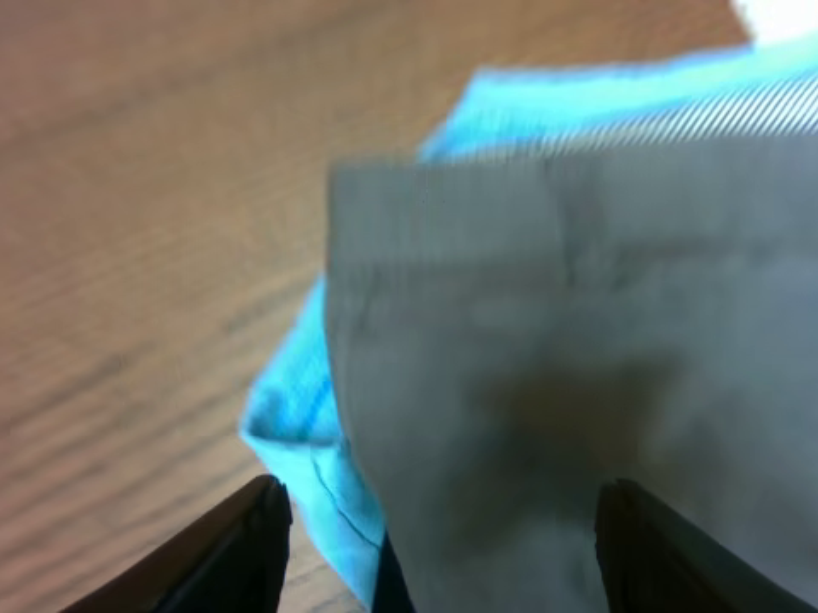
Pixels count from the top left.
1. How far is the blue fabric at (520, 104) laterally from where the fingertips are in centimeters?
right: 2.6 centimeters
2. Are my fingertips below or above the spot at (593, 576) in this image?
above
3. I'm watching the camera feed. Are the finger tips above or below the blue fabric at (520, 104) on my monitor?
below
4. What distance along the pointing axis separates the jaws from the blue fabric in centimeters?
about 12.5 centimeters
